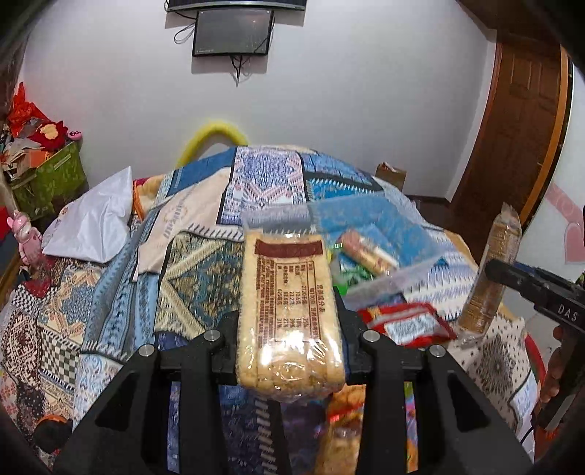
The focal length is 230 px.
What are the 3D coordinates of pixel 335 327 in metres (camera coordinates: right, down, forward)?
(0.016, 0.034, 0.078)

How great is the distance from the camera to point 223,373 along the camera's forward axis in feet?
0.204

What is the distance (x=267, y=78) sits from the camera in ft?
3.329

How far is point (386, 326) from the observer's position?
0.237 m

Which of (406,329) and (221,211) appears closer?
(406,329)

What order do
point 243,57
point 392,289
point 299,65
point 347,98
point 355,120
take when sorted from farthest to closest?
point 355,120, point 347,98, point 299,65, point 243,57, point 392,289

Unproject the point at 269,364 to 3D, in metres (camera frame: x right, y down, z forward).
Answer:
(-0.008, 0.043, 0.066)

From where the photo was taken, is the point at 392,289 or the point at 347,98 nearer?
the point at 392,289

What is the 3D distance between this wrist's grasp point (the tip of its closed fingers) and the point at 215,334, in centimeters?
6.1

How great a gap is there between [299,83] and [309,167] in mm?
881

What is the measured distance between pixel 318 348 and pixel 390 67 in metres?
1.612

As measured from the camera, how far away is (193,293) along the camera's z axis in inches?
11.57

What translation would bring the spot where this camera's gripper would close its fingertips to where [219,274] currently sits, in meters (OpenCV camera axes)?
(-0.111, 0.024, 0.193)

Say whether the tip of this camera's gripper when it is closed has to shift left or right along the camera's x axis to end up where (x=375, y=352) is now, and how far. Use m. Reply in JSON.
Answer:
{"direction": "right", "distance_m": 0.029}

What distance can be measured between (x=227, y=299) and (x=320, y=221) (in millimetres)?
214

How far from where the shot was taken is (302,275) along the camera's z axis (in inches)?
3.66

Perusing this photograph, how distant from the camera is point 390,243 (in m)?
0.386

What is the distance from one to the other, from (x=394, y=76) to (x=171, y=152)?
1.503m

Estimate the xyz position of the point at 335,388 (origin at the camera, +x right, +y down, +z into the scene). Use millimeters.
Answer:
(15, 54, 65)

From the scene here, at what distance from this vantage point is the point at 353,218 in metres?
0.412

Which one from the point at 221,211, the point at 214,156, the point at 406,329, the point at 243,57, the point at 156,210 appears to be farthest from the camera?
the point at 243,57

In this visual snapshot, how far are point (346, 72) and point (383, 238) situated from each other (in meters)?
1.193

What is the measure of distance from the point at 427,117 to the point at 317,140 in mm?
932

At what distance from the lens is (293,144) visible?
131.7 cm

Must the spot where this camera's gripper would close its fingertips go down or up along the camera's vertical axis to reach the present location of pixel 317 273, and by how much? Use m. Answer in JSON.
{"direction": "up", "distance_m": 0.019}

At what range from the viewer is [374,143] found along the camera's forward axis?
1412mm

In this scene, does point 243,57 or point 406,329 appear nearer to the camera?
point 406,329
